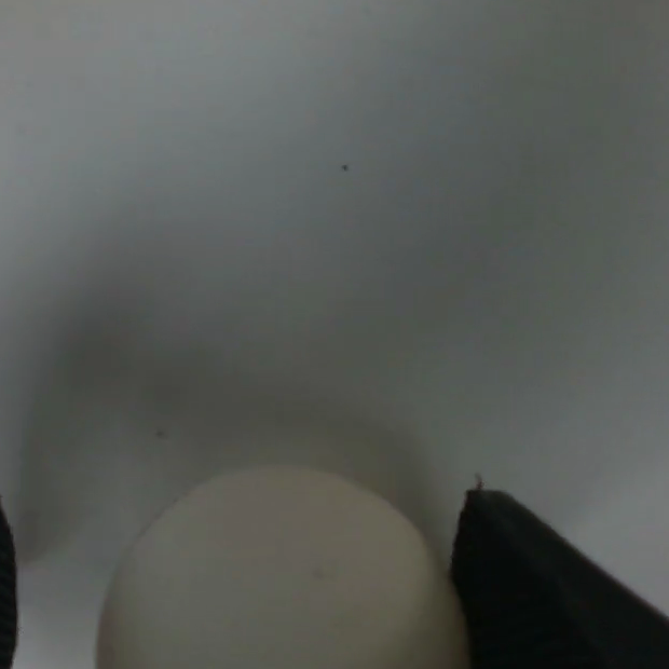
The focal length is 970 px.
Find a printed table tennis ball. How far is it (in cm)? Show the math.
Position in the image: (280, 597)
Opposite edges: (112, 581), (449, 581)
Size in the image = 449 - 112 = 337 px
Actual size ≈ 3.6 cm
Depth = focal length · actual size / size in the image = 970 · 3.6 / 337 = 10.4 cm
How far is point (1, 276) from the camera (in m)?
0.129
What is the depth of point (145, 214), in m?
0.129
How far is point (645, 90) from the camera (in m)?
0.128
